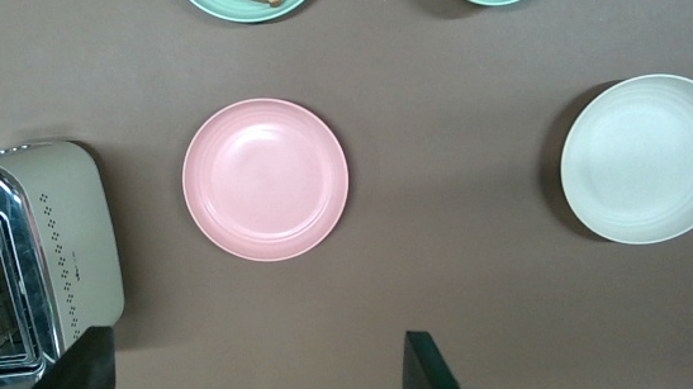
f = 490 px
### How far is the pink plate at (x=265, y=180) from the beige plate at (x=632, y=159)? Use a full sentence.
The direct distance between the pink plate at (x=265, y=180) and the beige plate at (x=632, y=159) works out to 0.433 m.

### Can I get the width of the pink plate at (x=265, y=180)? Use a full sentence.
The physical width of the pink plate at (x=265, y=180) comes out to 0.200 m.

